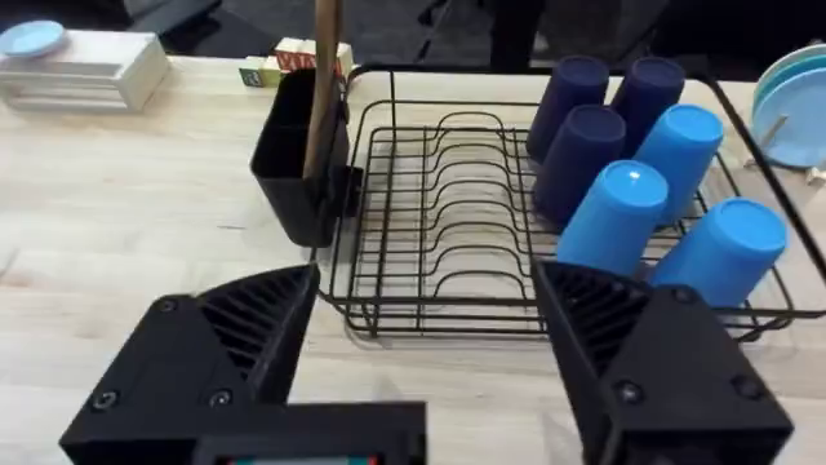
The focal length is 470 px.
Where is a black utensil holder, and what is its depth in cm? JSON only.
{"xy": [311, 199], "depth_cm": 39.1}
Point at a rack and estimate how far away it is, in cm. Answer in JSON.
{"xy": [429, 257], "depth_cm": 47.8}
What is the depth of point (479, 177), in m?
0.549
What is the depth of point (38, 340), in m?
0.430
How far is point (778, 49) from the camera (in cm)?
122.9
